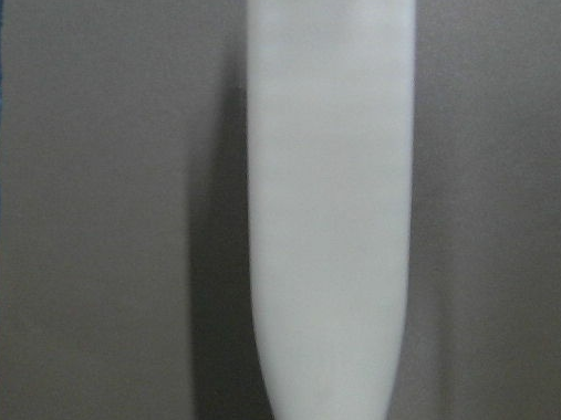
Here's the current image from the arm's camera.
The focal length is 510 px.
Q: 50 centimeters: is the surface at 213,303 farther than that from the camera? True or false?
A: false
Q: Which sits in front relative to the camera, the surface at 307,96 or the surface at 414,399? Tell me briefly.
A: Should be the surface at 307,96.
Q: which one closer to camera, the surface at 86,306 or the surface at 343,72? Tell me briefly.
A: the surface at 343,72
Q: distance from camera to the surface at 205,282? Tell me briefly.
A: 21.9 centimeters or so.
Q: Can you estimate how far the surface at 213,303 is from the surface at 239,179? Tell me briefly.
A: Somewhere around 5.4 centimeters.
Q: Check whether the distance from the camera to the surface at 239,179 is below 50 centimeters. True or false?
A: true
